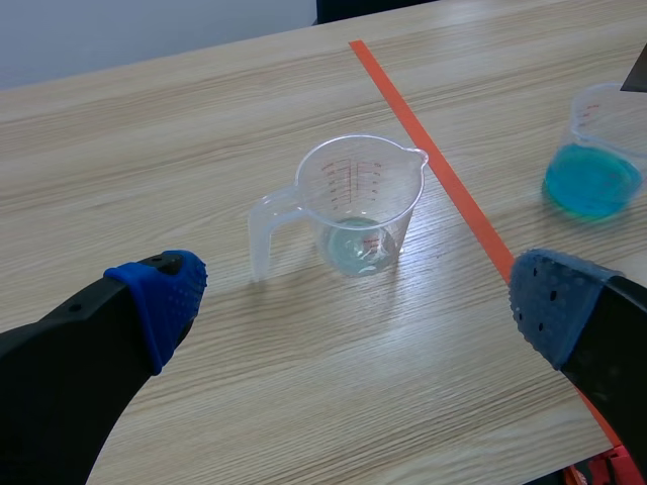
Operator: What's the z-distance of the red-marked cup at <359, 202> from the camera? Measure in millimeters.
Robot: 367 millimetres
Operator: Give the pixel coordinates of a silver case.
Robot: not in this picture
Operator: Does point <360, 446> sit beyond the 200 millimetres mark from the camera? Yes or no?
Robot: yes
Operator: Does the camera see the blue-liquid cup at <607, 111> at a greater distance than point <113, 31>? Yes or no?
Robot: no
